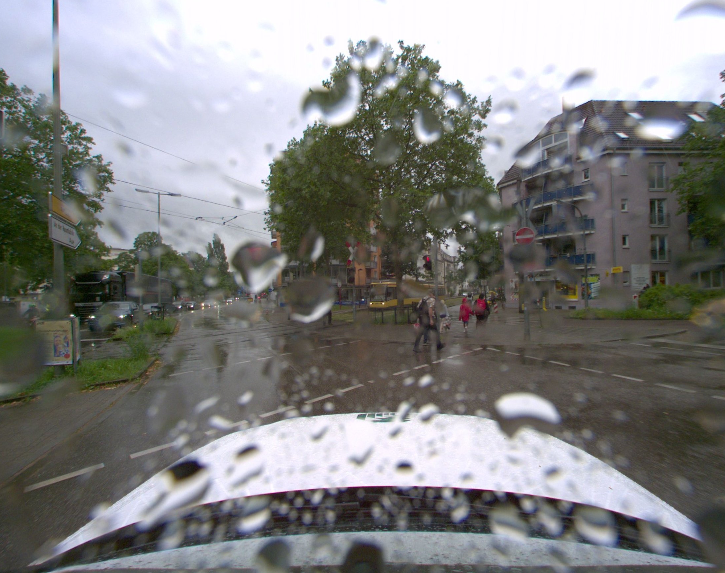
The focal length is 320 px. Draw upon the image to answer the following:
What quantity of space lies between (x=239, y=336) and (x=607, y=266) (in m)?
33.5

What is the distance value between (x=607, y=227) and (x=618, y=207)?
5.52ft

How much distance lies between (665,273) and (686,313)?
38.9 feet

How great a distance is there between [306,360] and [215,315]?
2813cm

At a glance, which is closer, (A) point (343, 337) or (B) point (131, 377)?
(B) point (131, 377)

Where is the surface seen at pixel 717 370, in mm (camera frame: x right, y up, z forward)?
(6632, -1552, 5630)

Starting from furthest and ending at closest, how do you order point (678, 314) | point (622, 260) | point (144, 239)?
point (144, 239), point (622, 260), point (678, 314)

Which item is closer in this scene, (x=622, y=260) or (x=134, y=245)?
(x=622, y=260)

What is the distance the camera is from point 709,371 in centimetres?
564

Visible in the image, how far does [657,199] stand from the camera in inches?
931

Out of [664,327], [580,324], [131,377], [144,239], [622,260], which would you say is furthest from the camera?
[144,239]

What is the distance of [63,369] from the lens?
655 cm

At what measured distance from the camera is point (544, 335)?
10103 mm

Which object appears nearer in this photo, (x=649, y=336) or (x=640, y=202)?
(x=649, y=336)

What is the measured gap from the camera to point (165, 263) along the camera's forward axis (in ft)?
171

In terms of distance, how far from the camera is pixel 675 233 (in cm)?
2339

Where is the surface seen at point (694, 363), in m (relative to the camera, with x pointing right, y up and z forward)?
(6.95, -1.59, 6.33)

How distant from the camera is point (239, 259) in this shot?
33.8 m

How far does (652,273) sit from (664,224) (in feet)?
12.7

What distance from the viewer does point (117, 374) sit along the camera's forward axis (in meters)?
7.10

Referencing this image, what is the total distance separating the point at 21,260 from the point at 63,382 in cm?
2808

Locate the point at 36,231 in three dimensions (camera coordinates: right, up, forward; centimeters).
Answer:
(-1893, 316, 1978)

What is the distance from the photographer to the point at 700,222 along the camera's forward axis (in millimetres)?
19818
